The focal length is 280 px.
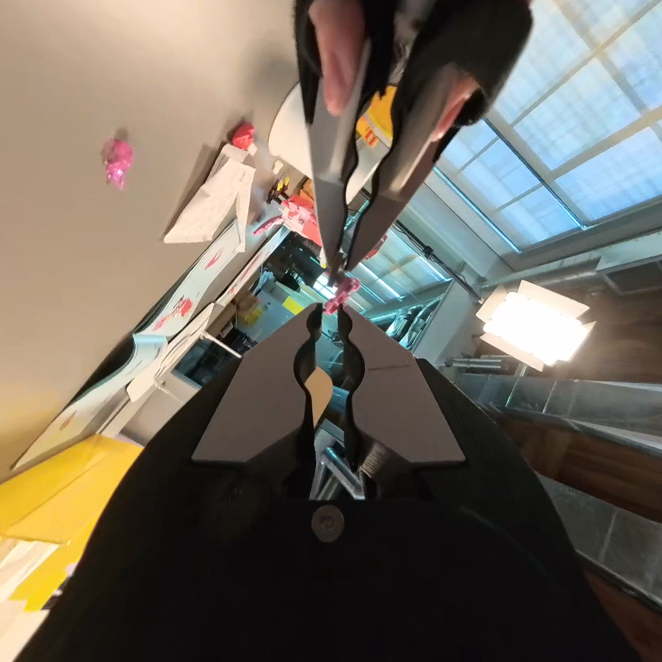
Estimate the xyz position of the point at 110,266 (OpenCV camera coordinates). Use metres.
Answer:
(-0.177, -0.052, 0.223)

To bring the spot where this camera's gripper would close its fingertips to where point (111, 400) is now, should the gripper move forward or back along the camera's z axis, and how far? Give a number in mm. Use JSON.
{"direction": "forward", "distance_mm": 308}

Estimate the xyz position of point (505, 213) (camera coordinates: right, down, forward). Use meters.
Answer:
(2.109, -1.418, 3.354)

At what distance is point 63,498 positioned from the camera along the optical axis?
0.337 metres

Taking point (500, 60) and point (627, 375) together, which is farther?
point (627, 375)

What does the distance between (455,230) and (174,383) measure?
432.5cm

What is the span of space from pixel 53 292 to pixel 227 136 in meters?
0.182

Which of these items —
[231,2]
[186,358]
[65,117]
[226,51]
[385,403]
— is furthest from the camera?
[186,358]

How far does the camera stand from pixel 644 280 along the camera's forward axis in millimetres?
2155

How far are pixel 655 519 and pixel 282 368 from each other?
282.2cm

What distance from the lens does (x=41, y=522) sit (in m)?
0.291

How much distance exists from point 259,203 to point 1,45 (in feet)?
1.164

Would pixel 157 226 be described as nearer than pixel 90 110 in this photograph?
No

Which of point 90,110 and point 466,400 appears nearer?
point 466,400

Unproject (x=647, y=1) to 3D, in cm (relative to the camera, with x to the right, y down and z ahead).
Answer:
(191.5, -199.3, 168.2)

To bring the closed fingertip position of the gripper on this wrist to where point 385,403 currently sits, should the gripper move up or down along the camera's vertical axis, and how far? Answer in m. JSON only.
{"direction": "down", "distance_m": 0.034}

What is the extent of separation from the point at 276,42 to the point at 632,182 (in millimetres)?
3651

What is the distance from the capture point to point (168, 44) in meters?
0.143

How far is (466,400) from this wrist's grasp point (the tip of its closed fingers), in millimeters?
90

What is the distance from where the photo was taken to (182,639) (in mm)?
38

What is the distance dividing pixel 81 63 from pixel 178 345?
521 millimetres

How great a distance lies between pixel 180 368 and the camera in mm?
4493

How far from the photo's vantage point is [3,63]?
97 millimetres

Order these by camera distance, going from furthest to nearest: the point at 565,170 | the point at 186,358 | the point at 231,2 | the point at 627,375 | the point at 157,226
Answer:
the point at 186,358, the point at 565,170, the point at 627,375, the point at 157,226, the point at 231,2

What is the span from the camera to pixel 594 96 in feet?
6.996

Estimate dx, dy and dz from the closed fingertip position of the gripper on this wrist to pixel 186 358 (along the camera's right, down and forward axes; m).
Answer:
(-2.367, 0.457, 4.393)

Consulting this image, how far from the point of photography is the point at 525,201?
10.180 feet
